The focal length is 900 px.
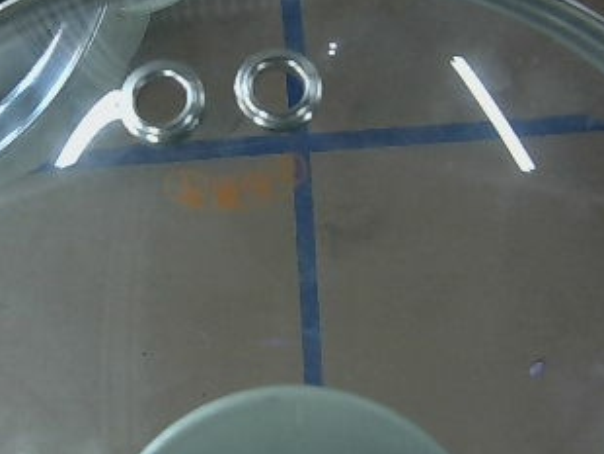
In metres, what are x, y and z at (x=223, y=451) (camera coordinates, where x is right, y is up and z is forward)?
(-0.013, -0.036, 0.147)

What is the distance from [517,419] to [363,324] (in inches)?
3.84

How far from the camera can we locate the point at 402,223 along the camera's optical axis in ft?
1.551

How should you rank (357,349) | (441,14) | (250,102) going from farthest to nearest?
(357,349) > (250,102) > (441,14)

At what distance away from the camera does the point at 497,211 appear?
45.9 cm

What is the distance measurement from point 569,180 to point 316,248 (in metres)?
0.132

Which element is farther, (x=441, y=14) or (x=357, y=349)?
(x=357, y=349)

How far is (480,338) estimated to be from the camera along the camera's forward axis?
1.571 feet

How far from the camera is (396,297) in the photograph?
47.4cm

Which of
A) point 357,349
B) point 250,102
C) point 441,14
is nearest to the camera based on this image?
point 441,14

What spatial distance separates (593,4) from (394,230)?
6.19 inches

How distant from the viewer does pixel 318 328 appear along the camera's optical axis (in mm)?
470

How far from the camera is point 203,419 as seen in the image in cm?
14.9

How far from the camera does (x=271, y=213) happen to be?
472 mm

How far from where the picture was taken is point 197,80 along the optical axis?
0.214 metres

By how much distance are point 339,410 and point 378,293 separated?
0.324 meters

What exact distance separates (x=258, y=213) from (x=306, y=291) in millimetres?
48

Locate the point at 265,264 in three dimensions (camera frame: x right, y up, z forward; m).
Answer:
(-0.019, -0.019, 0.467)

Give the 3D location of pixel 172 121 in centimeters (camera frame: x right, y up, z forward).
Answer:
(-3.2, 2.6, 22.0)

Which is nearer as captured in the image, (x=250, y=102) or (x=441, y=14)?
(x=441, y=14)

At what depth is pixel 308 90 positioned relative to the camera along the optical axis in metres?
0.219

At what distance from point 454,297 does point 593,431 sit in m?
0.102
